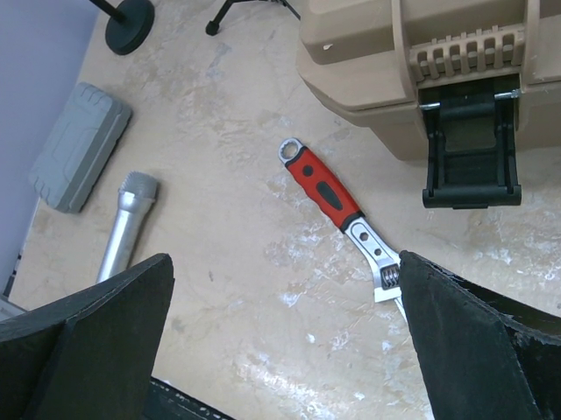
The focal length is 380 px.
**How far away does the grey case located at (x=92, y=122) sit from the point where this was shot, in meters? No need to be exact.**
It's roughly 0.58 meters from the lens.

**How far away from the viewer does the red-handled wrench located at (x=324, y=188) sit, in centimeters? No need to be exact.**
Approximately 40 centimeters.

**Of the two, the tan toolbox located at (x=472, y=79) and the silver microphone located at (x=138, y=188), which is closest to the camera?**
The tan toolbox, it seems.

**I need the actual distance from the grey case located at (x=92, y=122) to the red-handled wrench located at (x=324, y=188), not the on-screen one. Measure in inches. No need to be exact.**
They're about 16 inches apart.

